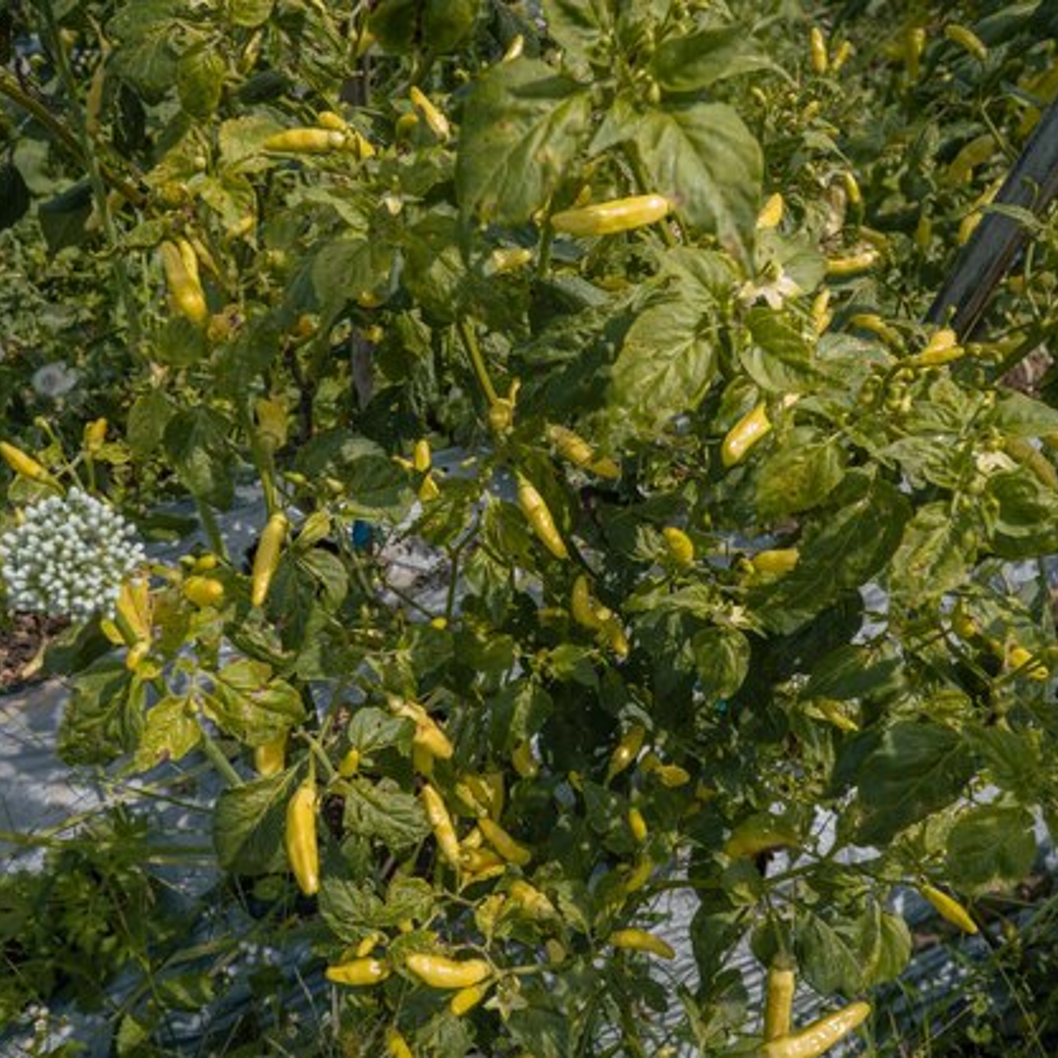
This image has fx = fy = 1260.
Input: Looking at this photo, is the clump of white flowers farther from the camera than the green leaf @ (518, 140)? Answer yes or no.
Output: Yes.
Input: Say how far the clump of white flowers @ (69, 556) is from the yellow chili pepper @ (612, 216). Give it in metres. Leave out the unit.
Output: 0.289
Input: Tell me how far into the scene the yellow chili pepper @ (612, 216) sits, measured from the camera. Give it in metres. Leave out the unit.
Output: 0.497
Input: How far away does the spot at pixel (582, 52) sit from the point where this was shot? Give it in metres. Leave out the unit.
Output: 0.443
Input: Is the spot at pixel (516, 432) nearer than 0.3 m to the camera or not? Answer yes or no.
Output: No.
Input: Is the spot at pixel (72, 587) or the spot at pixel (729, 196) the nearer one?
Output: spot at pixel (729, 196)
